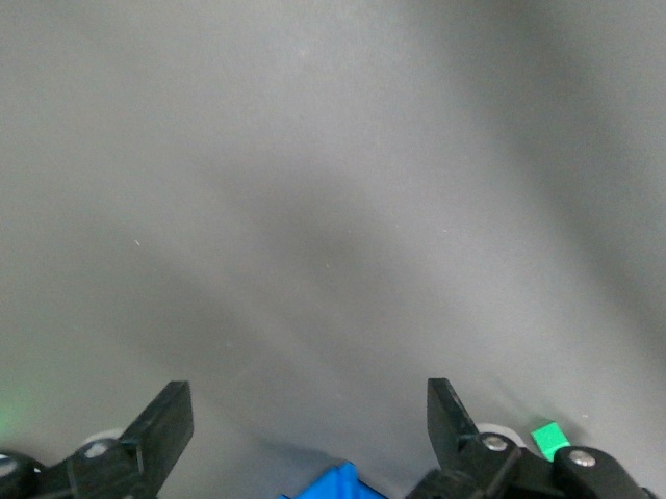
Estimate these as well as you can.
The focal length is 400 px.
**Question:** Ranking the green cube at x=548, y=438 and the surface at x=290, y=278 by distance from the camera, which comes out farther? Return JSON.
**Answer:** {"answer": "green cube at x=548, y=438"}

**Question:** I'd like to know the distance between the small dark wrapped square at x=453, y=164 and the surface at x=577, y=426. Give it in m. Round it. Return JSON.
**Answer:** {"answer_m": null}

